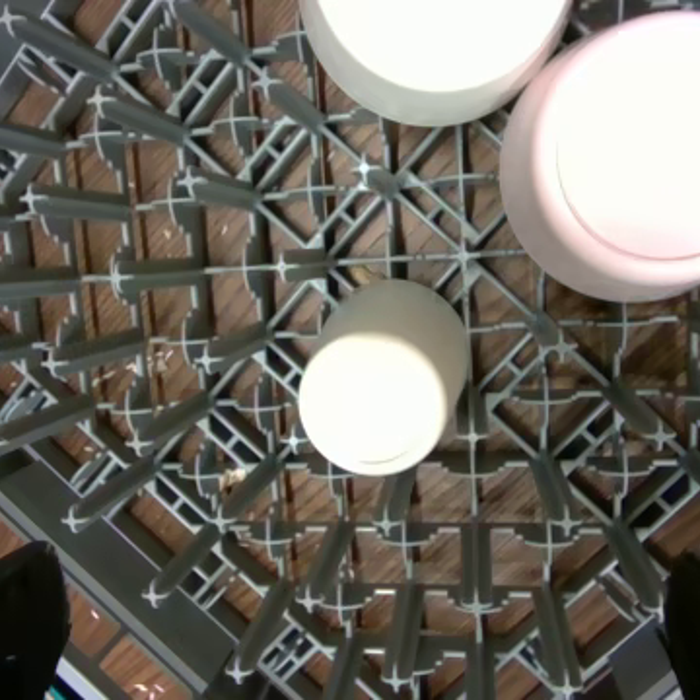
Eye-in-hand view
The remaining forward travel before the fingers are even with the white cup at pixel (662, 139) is 16.4 cm.
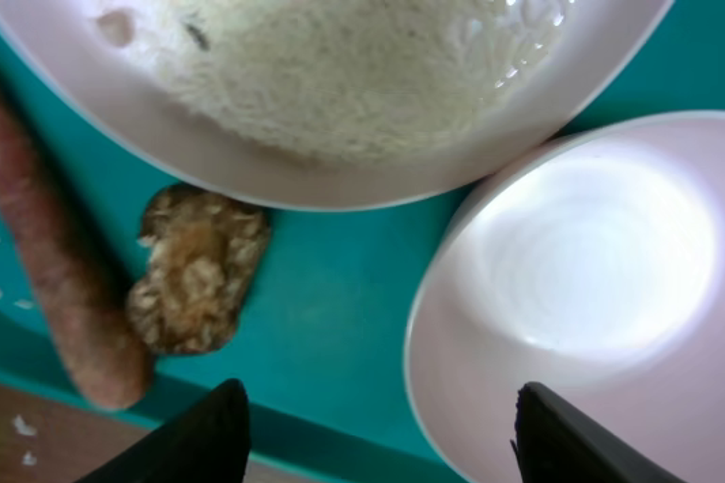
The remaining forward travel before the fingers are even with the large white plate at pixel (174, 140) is 5.6 cm.
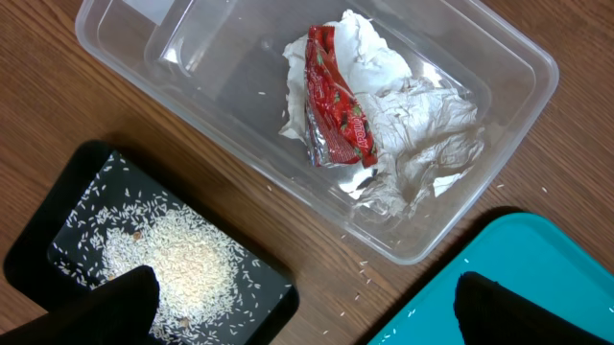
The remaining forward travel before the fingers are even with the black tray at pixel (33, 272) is 19.0 cm.
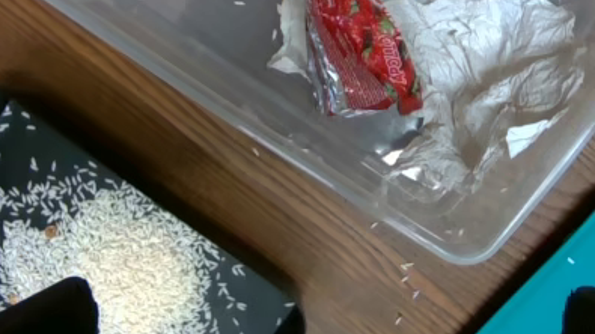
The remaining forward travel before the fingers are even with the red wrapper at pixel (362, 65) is 19.9 cm.
